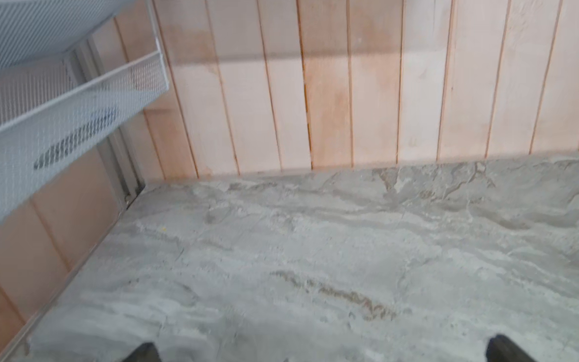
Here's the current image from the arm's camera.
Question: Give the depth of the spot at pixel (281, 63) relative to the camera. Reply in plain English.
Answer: From the viewpoint of this photo, the spot at pixel (281, 63) is 45.3 cm away.

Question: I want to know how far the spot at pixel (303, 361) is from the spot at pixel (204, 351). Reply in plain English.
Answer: Between the spot at pixel (303, 361) and the spot at pixel (204, 351), the distance is 8.1 cm.

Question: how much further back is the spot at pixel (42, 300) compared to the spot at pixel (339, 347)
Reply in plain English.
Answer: Relative to the spot at pixel (339, 347), the spot at pixel (42, 300) is further back by 13.5 cm.

